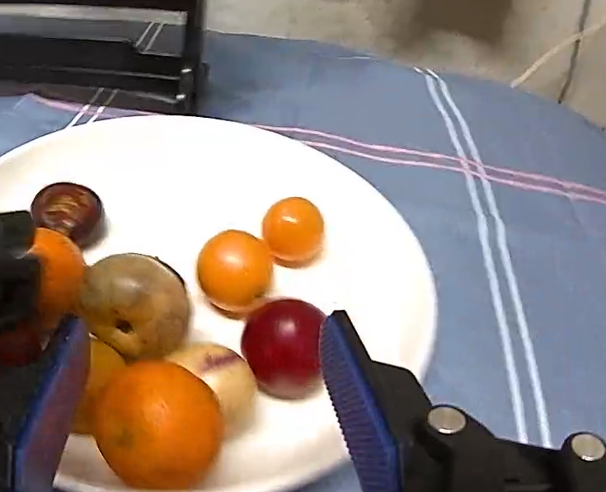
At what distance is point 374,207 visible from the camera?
0.291 metres

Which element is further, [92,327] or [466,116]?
[466,116]

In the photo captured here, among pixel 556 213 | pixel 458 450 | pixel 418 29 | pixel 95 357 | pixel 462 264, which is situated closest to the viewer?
pixel 458 450

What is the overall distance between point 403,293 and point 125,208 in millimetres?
166

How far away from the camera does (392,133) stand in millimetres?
396

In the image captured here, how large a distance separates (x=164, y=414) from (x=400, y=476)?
3.67 inches

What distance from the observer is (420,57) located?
0.976 meters

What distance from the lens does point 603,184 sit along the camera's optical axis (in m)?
0.396

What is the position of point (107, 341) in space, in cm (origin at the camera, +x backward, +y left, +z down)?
(-18.0, 7.2, 3.8)

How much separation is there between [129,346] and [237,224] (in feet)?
0.423

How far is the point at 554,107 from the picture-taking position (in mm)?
511

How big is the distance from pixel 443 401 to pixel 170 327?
0.437ft

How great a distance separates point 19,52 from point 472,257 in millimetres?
373

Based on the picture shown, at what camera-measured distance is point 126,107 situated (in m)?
0.392

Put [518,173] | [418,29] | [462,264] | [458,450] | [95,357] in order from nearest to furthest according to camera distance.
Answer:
[458,450]
[95,357]
[462,264]
[518,173]
[418,29]

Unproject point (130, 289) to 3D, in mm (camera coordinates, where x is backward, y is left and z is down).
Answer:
(-173, 61, 16)

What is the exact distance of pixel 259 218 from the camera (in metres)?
0.299

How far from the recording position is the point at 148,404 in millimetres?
148

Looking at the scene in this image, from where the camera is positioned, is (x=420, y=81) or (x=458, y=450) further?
(x=420, y=81)

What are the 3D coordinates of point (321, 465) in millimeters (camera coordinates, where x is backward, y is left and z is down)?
(-165, -9, 76)

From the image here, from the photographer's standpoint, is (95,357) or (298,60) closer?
(95,357)

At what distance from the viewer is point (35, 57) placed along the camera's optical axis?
1.139 feet

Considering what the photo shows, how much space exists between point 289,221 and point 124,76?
0.202 metres
